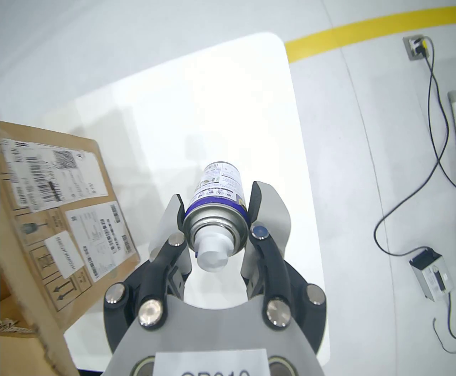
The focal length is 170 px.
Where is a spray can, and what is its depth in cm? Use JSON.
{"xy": [216, 221], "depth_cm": 9.8}
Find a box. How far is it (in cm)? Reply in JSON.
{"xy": [67, 244], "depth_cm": 19.6}
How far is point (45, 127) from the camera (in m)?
0.30
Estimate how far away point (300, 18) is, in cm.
72.5
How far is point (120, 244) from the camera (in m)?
0.28
